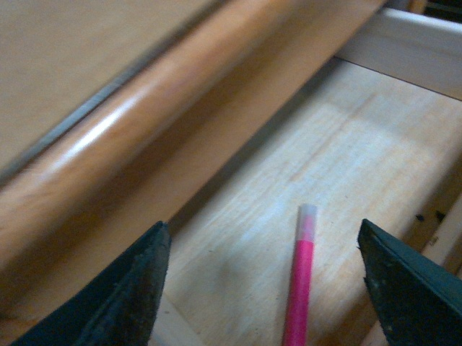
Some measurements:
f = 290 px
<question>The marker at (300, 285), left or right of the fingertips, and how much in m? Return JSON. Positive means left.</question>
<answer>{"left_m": -0.049}</answer>
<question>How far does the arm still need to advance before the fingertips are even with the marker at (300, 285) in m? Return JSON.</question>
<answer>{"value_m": 0.082}</answer>
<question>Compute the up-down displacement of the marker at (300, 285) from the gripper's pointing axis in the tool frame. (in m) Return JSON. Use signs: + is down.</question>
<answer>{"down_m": 0.125}</answer>
